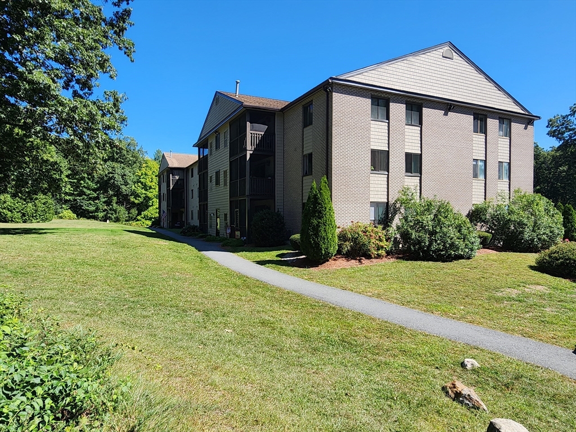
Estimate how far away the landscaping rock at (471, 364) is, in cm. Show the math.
Edges: (460, 365), (480, 365)
Physical size ~ 27.2 cm
Size in pixels = 480 - 460 = 20 px
Focal length ~ 330 px
Distance from the camera = focal length * physical size / size in pixels = 330 * 27.2 / 20 = 448.8 cm
